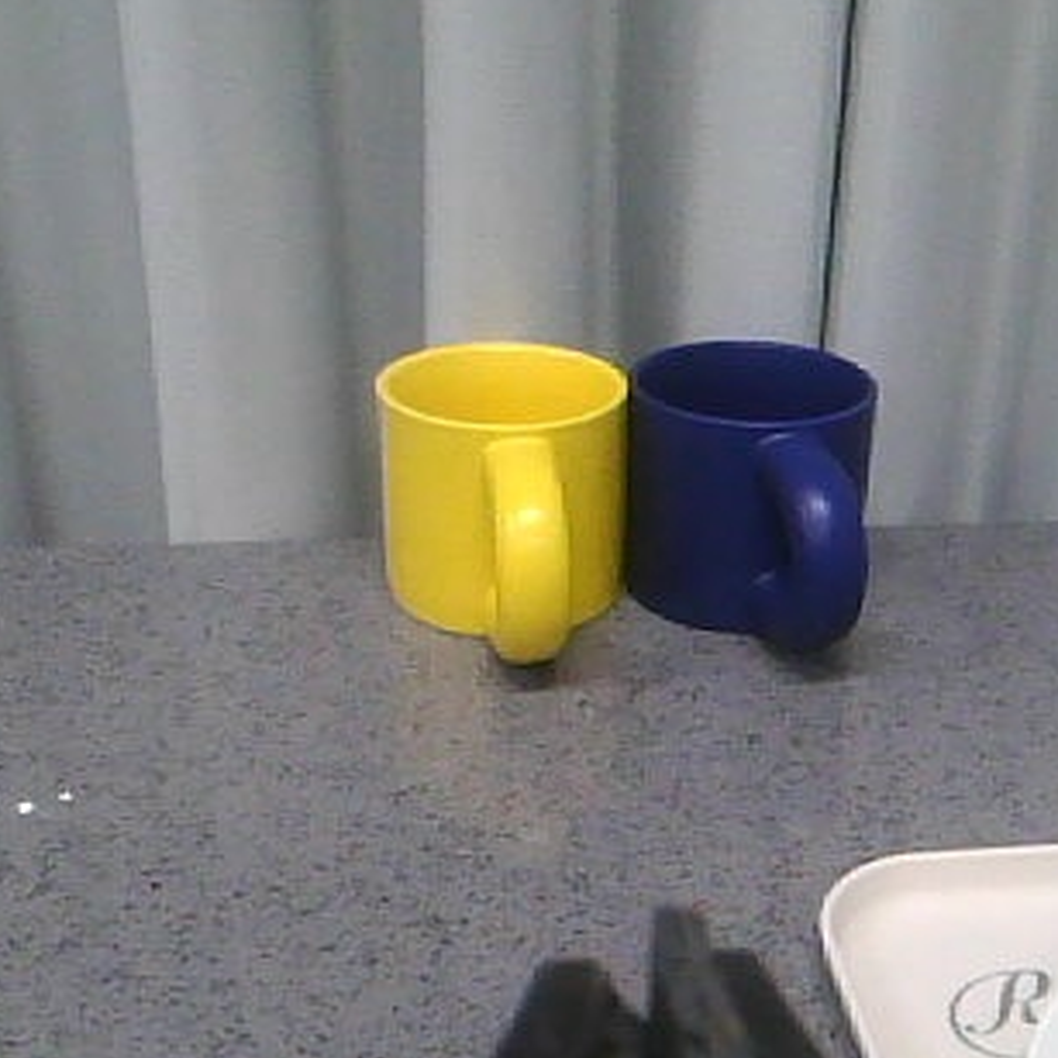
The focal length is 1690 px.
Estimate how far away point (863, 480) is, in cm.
59.5
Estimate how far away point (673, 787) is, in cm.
51.8
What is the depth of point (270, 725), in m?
0.544
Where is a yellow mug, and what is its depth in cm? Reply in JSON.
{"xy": [504, 432], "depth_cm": 56.1}
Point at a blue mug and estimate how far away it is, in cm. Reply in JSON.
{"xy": [749, 429], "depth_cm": 56.7}
